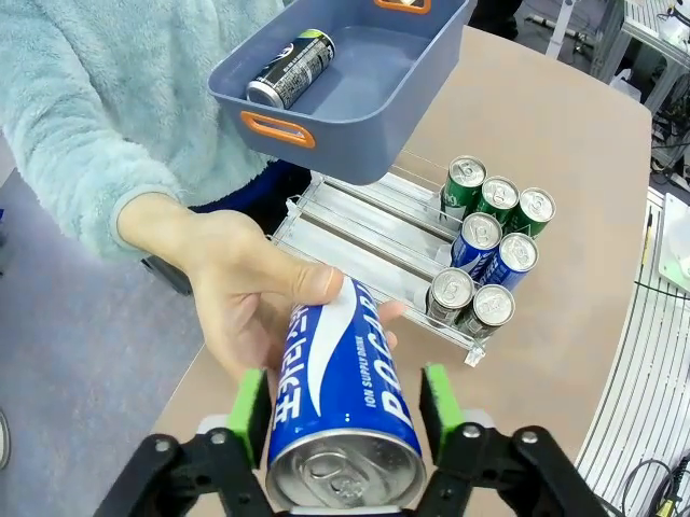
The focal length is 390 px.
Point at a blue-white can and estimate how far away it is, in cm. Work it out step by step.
Location: (475, 245)
Opposite edges: (458, 236), (494, 252)
Size in pixels = √((494 − 458)² + (252 − 236)²) = 39 px
Physical size ≈ 4.9 cm
Distance = focal length × physical size / size in pixels = 390 × 4.9 / 39 = 49.0 cm
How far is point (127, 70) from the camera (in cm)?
38.6
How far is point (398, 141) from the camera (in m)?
0.353
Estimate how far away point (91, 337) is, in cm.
155.2
